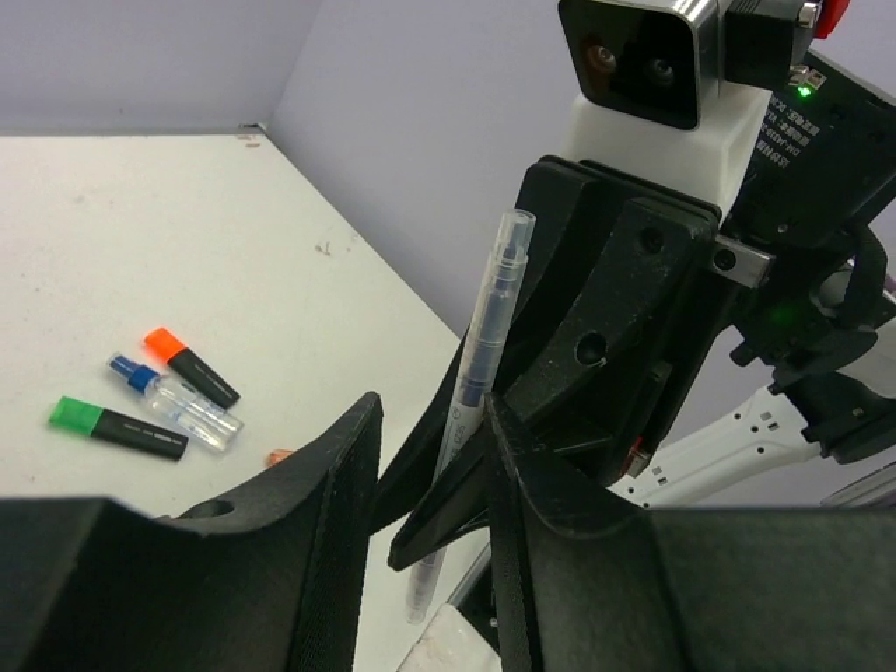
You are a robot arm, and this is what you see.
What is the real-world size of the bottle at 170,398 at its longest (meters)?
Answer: About 0.128 metres.
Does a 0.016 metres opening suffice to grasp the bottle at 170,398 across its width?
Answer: No.
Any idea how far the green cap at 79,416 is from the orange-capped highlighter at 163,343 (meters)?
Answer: About 0.110 metres.
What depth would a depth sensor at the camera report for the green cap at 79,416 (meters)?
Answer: About 0.445 metres.
